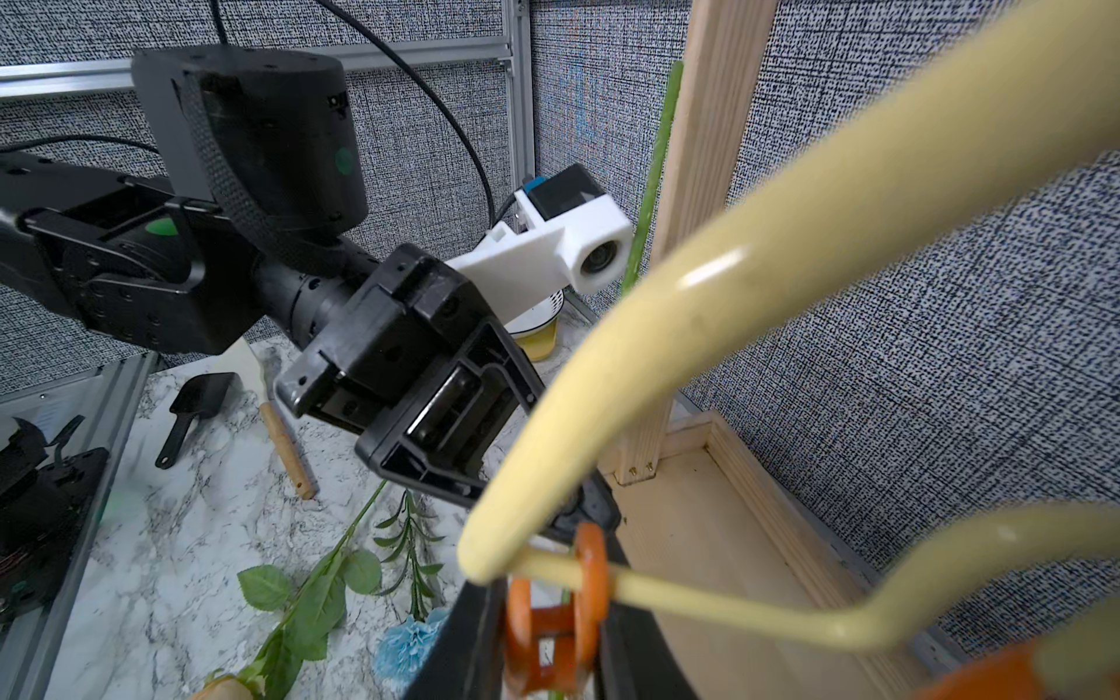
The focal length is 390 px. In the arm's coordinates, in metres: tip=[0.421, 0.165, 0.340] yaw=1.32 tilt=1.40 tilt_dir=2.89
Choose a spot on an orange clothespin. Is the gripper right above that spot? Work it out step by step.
Orange clothespin: at (557, 630)
Going straight down, the gripper lands: below the image
Offset right in the image: about 0.002 m
Offset up in the image: about -0.014 m (as if seen from straight overhead; perspective puts the point's pixel above the landing spot)
Image right, in the arm's axes = (cos(yaw), sin(yaw)) = (cos(1.32), sin(1.32)) = (0.248, 0.969)
Image up, in the arm's axes = (-sin(yaw), cos(yaw)) = (-0.969, 0.248)
Move = offset right * image right + offset up * image up = 0.002 * (0.248, 0.969) + (-0.014) * (-0.969, 0.248) = (0.014, -0.002) m
Target = tip + move = (0.421, 0.165) + (0.014, -0.002) = (0.435, 0.163) m
Length of the move = sqrt(0.014^2 + (-0.002)^2) = 0.014 m
Lined up (within 0.02 m)? 0.014 < 0.02, so yes
